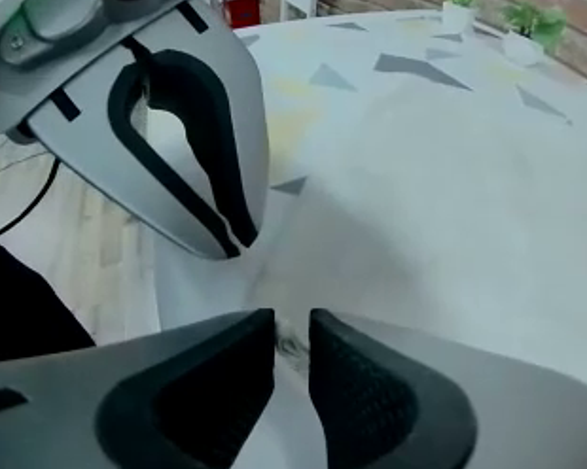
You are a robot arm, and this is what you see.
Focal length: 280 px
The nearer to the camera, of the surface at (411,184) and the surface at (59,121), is the surface at (59,121).
